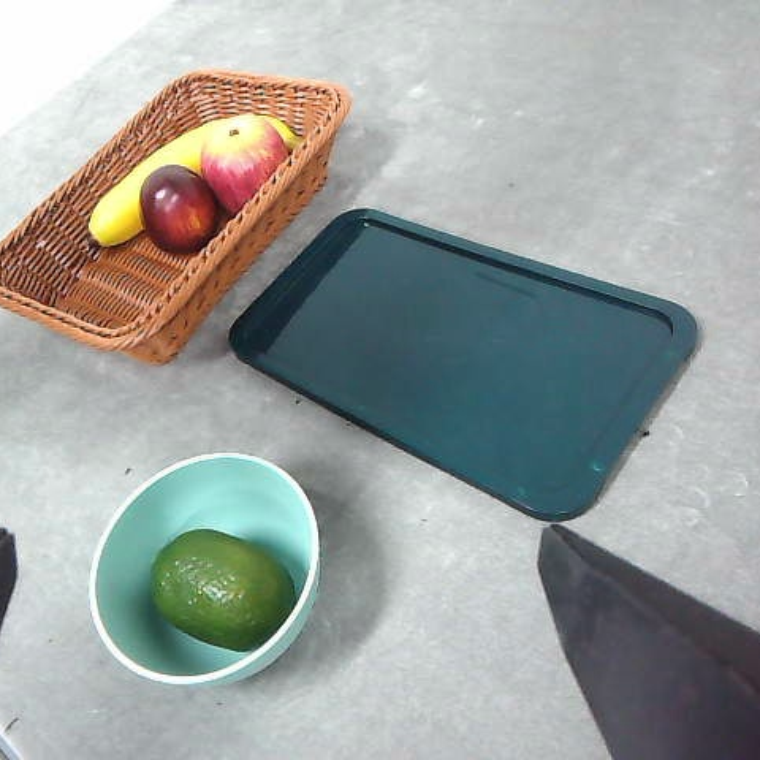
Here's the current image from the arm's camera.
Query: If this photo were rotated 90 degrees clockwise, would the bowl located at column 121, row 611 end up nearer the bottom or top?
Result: top
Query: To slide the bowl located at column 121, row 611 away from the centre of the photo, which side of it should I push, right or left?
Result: right
